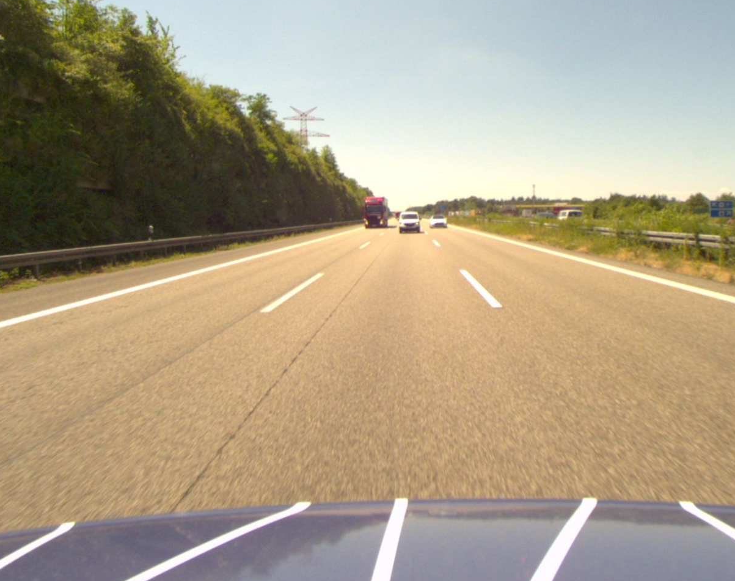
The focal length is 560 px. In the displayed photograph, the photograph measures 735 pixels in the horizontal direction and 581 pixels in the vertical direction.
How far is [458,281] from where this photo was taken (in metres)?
13.4

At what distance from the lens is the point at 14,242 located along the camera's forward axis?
1751 cm

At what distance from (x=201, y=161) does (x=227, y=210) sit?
360 cm

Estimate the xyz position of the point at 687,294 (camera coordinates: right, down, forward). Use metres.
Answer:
(6.08, 0.07, 10.29)

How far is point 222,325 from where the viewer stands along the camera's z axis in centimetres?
903

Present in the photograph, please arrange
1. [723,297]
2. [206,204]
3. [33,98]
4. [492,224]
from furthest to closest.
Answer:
[492,224], [206,204], [33,98], [723,297]

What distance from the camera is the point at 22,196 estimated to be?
58.0ft

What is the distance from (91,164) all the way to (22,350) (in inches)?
629

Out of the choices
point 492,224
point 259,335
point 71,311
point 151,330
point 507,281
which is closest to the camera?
point 259,335

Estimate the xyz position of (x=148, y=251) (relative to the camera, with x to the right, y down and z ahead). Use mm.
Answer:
(-8088, -1542, 21200)

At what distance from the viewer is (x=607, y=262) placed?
55.1 ft

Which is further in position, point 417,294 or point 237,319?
point 417,294

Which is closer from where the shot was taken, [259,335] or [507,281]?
[259,335]

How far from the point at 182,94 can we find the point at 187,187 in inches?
339

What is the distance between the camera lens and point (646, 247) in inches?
705

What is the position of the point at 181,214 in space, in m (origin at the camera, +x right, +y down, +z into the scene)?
(-9.48, -3.99, 28.83)

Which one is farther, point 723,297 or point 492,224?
point 492,224

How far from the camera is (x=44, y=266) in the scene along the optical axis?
15310mm

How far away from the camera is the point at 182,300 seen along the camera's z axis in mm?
11635

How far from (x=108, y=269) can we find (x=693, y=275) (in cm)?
1765

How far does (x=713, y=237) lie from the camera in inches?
552

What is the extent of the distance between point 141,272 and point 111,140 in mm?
10123

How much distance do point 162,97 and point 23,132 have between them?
1609 centimetres
